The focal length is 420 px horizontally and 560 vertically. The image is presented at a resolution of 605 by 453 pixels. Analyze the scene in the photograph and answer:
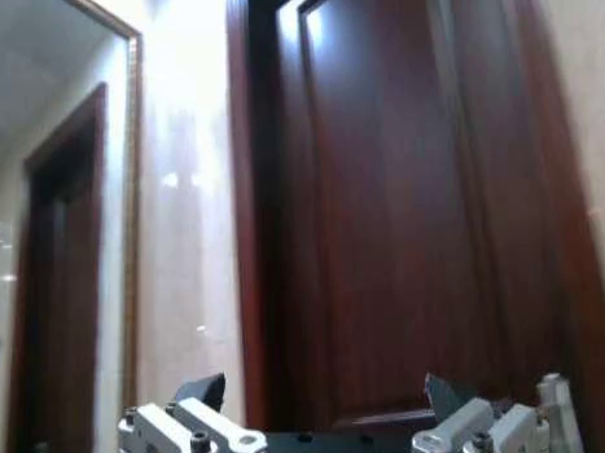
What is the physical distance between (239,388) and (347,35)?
2.493 ft

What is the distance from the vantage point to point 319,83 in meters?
1.186

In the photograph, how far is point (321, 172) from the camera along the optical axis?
1131 millimetres

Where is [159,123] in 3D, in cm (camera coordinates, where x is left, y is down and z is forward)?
(49.1, -26.6, 146.5)

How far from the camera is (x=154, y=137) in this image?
146.8cm

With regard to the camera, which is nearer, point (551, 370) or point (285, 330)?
point (551, 370)

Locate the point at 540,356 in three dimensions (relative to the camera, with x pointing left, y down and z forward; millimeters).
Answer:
(-429, 176, 745)

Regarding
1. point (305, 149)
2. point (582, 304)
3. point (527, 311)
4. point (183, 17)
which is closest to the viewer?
point (582, 304)

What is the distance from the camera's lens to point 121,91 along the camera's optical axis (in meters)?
1.432

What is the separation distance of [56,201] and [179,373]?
1.087m

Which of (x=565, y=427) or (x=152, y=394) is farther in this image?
(x=152, y=394)

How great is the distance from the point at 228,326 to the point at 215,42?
0.683m

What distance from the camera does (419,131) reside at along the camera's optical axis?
97.7 cm

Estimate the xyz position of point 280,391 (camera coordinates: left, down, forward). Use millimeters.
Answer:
(56, 318, 1071)

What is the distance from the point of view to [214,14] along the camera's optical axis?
1.383 meters

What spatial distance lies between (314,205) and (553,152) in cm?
57.7

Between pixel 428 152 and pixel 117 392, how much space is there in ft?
3.625

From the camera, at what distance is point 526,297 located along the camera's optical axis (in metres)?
0.781

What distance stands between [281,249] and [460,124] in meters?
0.517

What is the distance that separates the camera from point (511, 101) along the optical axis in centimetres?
85.7

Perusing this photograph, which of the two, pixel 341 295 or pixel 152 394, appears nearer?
pixel 341 295

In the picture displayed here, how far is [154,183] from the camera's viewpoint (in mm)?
1427

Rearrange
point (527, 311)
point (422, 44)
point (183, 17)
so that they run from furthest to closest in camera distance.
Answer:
point (183, 17), point (422, 44), point (527, 311)
